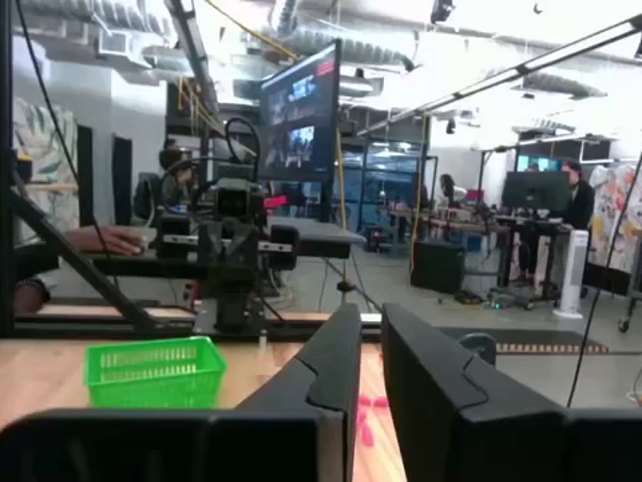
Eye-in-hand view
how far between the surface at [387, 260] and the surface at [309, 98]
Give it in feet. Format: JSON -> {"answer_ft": 14.6}
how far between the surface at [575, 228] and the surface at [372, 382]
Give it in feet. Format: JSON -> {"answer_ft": 14.5}
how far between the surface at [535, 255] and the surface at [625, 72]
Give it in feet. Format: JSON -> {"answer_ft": 7.2}
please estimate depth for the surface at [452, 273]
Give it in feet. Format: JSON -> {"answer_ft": 15.4}
